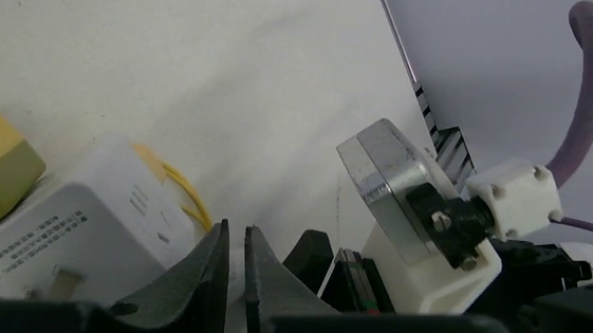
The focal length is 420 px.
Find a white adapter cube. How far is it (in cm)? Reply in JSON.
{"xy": [519, 191], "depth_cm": 12.3}
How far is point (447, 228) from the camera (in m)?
0.128
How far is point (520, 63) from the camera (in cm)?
51.0
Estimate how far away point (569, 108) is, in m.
0.504
